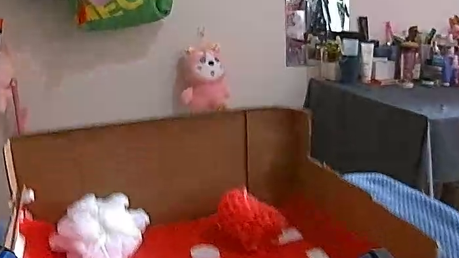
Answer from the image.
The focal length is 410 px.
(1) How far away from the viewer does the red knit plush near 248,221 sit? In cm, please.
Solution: 42.5 cm.
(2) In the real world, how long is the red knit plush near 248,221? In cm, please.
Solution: 7.6 cm.
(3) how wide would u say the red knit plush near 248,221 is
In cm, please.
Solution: 5.4 cm.
